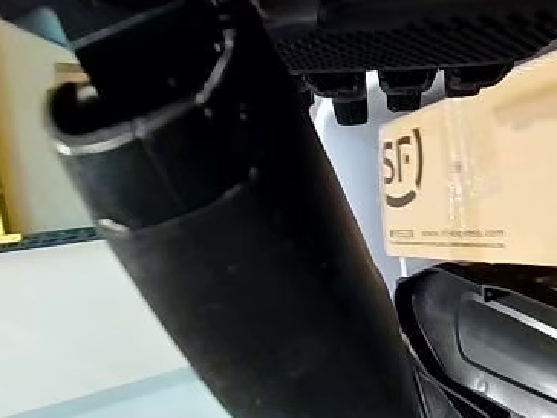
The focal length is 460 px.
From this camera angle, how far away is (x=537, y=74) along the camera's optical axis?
29.1 cm

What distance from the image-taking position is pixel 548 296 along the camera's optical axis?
318mm

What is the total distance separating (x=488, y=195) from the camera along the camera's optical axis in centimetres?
34.2

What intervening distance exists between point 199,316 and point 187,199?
0.67 inches

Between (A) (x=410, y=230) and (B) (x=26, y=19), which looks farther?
(A) (x=410, y=230)

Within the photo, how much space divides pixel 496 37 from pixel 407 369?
2.13 inches

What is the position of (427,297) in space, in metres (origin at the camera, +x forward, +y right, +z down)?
(0.449, 0.150, 0.090)

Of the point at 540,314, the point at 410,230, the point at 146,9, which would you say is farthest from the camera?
the point at 410,230

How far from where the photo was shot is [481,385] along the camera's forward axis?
15.16 inches

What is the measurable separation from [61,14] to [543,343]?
36.7 cm

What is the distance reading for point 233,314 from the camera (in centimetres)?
6.2

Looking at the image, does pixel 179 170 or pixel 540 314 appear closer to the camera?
pixel 179 170

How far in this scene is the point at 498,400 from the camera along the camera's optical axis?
0.368m

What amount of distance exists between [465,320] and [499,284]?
62 millimetres

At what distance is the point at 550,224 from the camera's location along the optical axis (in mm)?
287

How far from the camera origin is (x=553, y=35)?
63 mm

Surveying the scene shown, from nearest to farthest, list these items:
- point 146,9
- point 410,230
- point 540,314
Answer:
point 146,9 < point 540,314 < point 410,230

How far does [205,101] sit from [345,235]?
0.083 ft

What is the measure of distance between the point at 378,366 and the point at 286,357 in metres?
0.015

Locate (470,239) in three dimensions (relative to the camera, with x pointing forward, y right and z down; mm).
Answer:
(365, 159, 25)

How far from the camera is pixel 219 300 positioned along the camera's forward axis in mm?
61

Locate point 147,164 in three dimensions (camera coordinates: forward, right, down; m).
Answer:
(0.053, -0.013, -0.005)
